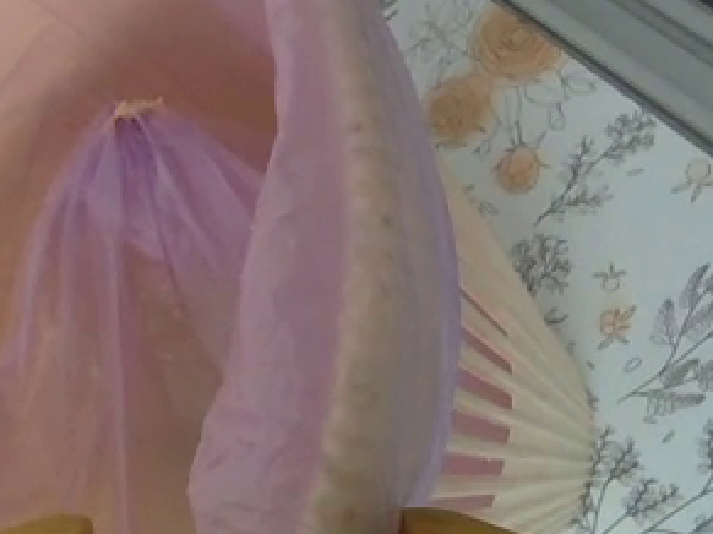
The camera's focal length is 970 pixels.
* **camera range to the surface at (461, 20):** 16 inches
* **the surface at (395, 241) vs the surface at (616, 131) nearer:** The surface at (395, 241)
* **camera range to the surface at (371, 429):** 3 inches
* **the surface at (706, 309) camera distance:** 14 inches
* **the surface at (648, 162) z-depth:** 15 inches
* **the surface at (687, 378) range from camera:** 14 inches
